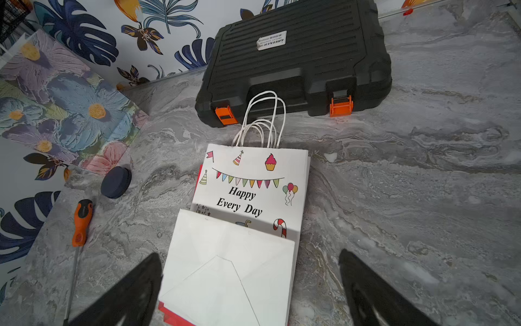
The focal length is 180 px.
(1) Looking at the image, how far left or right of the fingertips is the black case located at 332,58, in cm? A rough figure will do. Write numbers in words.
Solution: Right: fourteen centimetres.
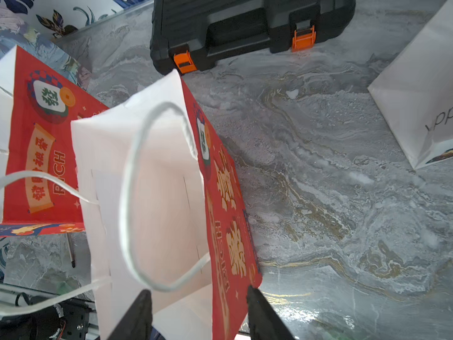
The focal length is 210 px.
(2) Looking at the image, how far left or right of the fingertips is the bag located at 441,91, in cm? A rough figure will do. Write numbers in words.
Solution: Right: twenty-nine centimetres.
